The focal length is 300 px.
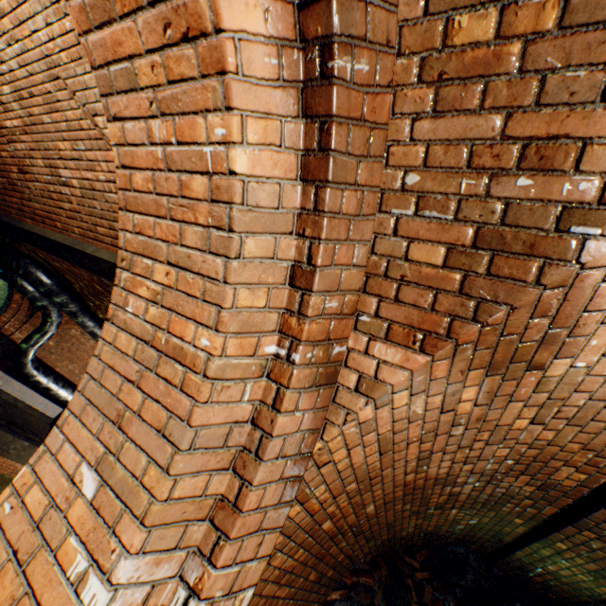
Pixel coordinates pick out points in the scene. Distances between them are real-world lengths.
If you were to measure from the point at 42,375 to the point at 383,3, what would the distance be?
1484cm

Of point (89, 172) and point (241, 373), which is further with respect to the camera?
point (89, 172)

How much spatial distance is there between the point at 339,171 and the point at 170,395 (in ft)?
3.25

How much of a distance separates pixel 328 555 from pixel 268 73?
3.66 m

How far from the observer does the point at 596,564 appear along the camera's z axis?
2861 mm

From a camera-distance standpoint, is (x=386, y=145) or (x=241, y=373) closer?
(x=241, y=373)

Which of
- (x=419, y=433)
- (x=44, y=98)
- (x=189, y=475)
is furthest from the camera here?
(x=44, y=98)

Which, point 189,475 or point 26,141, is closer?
point 189,475

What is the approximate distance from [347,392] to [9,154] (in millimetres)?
5993

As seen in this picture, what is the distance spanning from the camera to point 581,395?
5.13ft

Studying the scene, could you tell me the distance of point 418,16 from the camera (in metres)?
1.03

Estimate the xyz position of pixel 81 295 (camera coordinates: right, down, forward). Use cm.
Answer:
(-759, -24, 1040)

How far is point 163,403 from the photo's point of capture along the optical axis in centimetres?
109

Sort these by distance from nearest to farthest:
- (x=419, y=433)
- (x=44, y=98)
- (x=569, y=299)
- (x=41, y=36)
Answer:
(x=569, y=299) → (x=419, y=433) → (x=41, y=36) → (x=44, y=98)

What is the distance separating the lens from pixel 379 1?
961mm

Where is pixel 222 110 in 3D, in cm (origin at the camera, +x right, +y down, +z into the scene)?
(-22, -53, 84)

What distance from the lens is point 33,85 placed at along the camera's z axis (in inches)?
116

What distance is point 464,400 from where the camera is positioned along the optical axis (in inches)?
63.9

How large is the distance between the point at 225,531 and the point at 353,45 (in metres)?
1.71

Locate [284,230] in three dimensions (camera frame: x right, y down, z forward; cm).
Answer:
(-7, -26, 110)

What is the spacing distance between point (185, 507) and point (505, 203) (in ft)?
5.13

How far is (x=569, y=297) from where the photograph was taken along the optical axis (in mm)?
1111

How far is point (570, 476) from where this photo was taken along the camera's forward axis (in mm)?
2270
